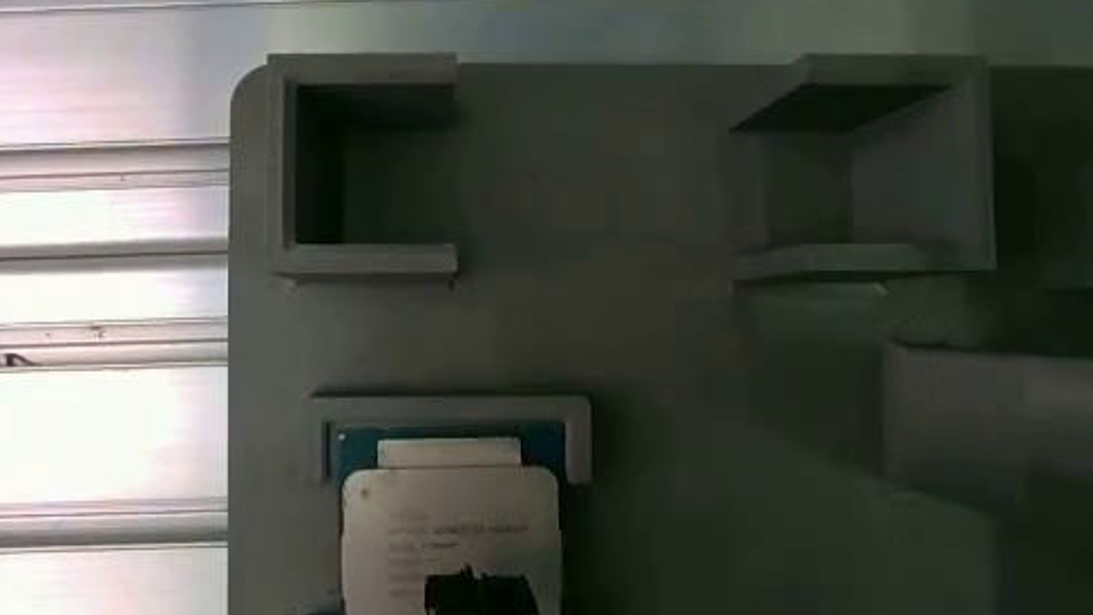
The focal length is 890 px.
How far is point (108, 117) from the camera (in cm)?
19.7
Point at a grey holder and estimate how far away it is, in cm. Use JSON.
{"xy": [863, 166], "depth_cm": 18.5}
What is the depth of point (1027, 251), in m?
0.191
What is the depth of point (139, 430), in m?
0.195
